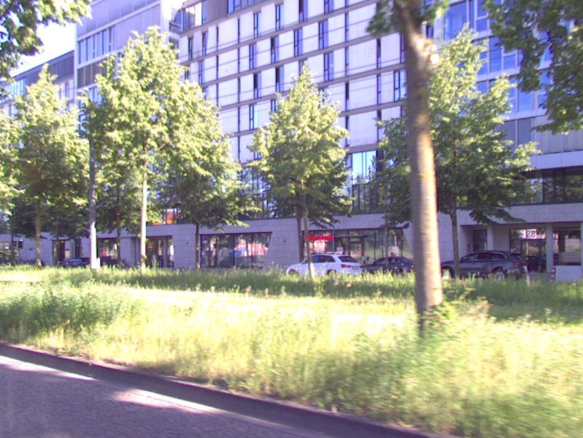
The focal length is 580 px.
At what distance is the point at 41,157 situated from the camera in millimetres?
32213

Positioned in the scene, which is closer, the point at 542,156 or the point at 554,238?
the point at 542,156

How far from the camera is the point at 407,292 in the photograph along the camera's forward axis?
15.8 meters

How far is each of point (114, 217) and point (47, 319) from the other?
43.0 metres

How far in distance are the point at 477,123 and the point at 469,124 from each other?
37 centimetres

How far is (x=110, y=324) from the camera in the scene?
8.00 meters

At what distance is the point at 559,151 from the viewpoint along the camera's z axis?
3705 centimetres

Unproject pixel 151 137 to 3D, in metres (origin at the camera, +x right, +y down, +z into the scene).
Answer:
(-5.92, -3.32, 24.52)

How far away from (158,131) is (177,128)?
5.46ft

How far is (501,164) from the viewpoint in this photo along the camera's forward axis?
30343mm

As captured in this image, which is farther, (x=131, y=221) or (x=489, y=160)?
(x=131, y=221)

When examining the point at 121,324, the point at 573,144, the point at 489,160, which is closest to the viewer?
the point at 121,324

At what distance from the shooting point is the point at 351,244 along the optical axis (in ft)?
163

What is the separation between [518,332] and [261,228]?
50.5 metres

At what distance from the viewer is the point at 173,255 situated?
7429 cm

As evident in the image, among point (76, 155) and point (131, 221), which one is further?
point (131, 221)

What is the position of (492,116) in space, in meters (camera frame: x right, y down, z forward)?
(9.23, -4.56, 27.13)

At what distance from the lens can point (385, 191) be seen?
99.3ft

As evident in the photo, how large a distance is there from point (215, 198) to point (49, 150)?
44.3ft

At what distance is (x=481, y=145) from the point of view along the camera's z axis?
1078 inches

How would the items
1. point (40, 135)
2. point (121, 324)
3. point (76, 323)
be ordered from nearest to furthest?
point (121, 324) < point (76, 323) < point (40, 135)

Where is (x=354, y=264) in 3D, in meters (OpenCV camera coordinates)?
(3.00, 2.13, 27.66)

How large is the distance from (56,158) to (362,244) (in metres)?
26.1
